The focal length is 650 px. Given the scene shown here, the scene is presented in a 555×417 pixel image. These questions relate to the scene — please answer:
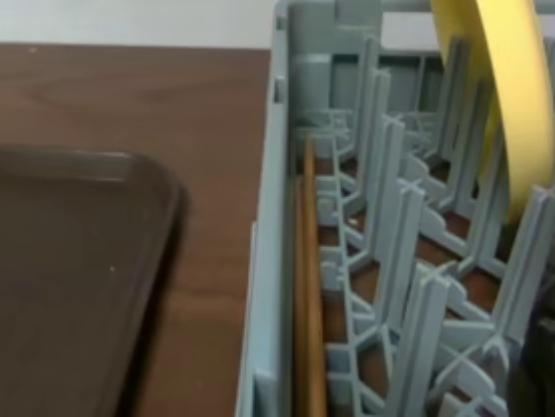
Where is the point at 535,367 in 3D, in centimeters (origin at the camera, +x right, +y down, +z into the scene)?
(3.5, 2.2, 9.9)

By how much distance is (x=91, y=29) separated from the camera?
58.9 centimetres

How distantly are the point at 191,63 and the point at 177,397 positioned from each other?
1.159 ft

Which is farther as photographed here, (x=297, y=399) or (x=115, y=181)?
(x=115, y=181)

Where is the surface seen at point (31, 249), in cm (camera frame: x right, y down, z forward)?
(-14.1, 2.4, 35.9)

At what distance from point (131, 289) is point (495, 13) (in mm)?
215

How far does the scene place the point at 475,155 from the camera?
1.262ft

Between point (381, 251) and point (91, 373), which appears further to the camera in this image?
point (381, 251)

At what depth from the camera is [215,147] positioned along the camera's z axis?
1.509 ft

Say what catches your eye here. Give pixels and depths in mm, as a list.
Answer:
- chopstick [315, 341]: 293 mm

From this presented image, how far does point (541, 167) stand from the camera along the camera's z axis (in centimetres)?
28.8

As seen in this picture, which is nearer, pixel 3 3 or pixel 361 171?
pixel 361 171

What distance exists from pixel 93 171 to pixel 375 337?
21.4cm

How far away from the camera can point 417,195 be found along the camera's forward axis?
26.6 cm

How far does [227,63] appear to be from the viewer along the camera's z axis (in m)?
0.57

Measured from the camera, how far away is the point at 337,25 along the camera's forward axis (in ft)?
1.43

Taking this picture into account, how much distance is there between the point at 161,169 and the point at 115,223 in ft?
0.17

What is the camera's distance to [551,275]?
296mm
